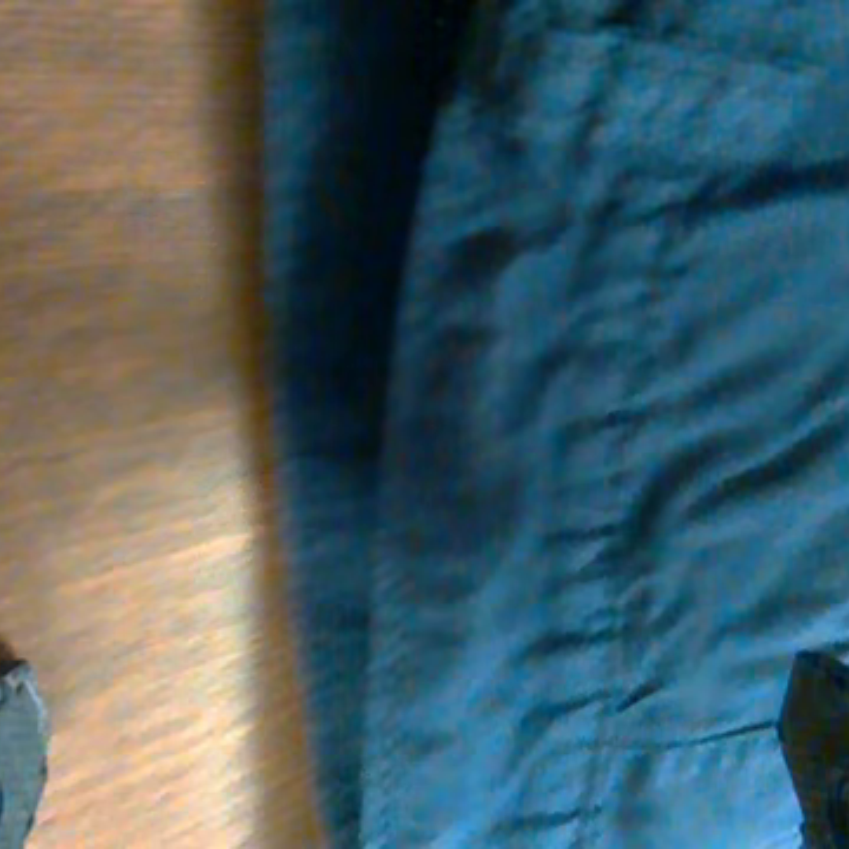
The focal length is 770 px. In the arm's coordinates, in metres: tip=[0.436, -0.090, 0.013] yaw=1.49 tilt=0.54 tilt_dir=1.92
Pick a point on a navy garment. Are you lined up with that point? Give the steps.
Navy garment: at (722, 267)
Going straight down, the gripper lands at: (332, 612)
Error right in the picture ≈ 0.071 m
Error up in the picture ≈ 0.051 m
Picture right, in the arm's axes = (cos(yaw), sin(yaw)) = (cos(1.49), sin(1.49)) = (0.081, 0.997)
Picture up, in the arm's axes = (-sin(yaw), cos(yaw)) = (-0.997, 0.081)
Move = error right × picture right + error up × picture up = 0.071 × (0.081, 0.997) + 0.051 × (-0.997, 0.081) = (-0.045, 0.075) m
New position = tip + move = (0.436, -0.090) + (-0.045, 0.075) = (0.391, -0.015) m
Length of the move = √((-0.045)² + 0.075²) = 0.087 m
Lined up (within 0.02 m)? 0.087 ≥ 0.02, so no
